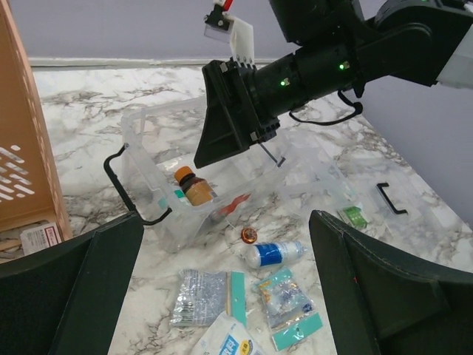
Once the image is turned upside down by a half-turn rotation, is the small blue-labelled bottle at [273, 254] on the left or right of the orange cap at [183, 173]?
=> left
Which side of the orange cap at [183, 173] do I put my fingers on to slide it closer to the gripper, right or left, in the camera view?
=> left
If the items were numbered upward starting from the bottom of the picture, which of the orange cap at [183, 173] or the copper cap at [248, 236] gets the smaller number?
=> the copper cap
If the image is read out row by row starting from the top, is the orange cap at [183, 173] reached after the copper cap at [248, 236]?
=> no
